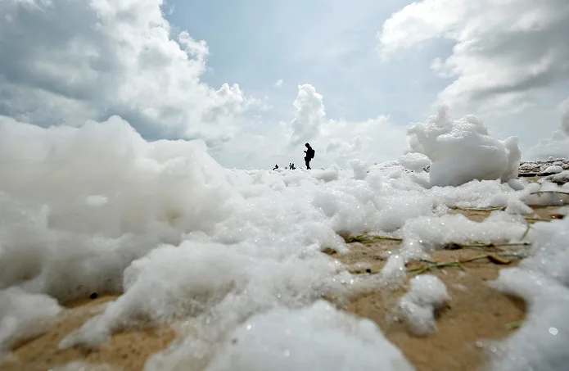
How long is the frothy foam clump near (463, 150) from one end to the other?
About 2.0 ft.

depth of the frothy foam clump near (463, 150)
About 5.9 ft.

